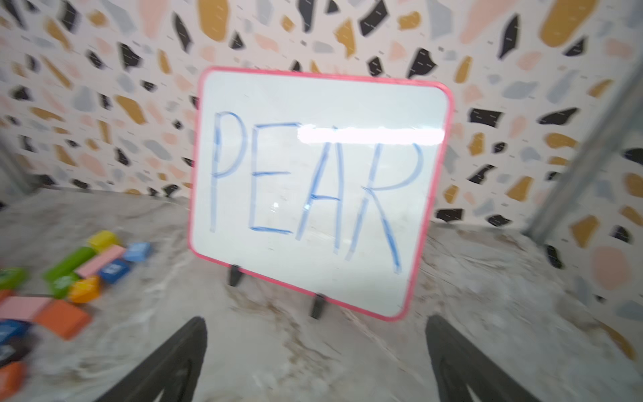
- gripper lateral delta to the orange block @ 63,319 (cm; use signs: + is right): -33.6
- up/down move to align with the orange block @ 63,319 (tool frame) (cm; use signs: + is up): -17.6
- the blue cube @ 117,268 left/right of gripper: left
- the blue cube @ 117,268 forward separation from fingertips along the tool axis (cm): 20.9
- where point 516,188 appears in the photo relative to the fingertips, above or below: above
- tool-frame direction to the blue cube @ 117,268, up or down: down
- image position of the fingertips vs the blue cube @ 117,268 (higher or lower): lower
